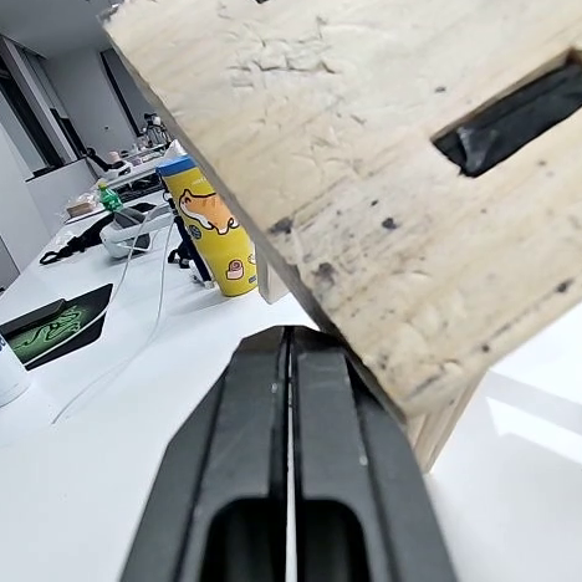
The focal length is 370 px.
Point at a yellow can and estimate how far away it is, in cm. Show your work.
Location: (209, 229)
Opposite edges: (178, 160), (248, 291)
Apparent span = √((248 − 178)² + (291 − 160)²) = 149 px
Physical span ≈ 20.5 cm
Distance from the camera = focal length × physical span / apparent span = 370 × 20.5 / 149 = 50.9 cm
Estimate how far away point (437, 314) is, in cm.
7.3
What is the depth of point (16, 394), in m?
0.524
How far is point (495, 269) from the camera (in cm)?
7.4
